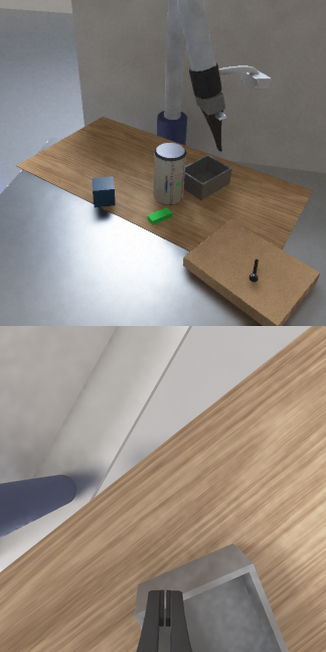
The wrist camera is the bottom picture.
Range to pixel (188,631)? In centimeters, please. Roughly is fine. 22 cm
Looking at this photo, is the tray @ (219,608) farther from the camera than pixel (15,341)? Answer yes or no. no
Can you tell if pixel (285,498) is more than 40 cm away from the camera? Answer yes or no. no
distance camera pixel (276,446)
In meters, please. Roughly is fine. 0.22 m
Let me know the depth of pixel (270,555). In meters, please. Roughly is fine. 0.22 m
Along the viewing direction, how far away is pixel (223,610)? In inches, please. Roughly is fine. 9 in
